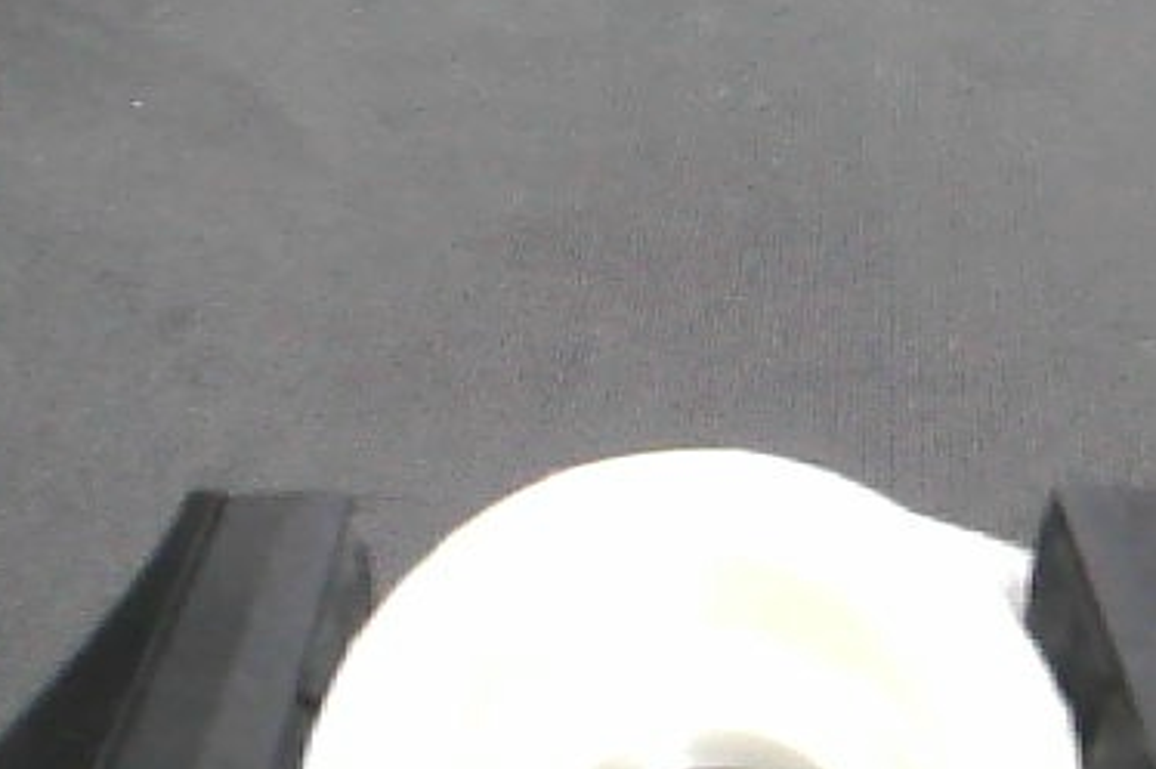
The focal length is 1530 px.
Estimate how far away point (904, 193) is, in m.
0.623
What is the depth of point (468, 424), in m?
0.504
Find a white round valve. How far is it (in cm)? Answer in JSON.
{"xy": [703, 711], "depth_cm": 10.5}
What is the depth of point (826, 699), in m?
0.103
